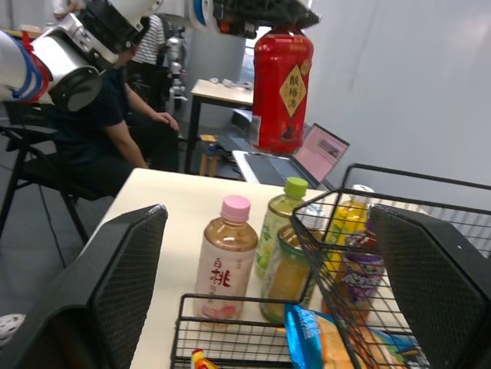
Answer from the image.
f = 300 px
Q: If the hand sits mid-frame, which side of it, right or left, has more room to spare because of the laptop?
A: left
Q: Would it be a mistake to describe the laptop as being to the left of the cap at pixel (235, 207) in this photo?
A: yes
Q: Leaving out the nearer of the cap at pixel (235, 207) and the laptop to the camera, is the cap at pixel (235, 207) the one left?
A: no
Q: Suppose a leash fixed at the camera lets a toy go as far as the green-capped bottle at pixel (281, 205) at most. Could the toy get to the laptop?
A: no
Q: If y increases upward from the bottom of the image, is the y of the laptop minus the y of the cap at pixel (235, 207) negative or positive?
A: positive
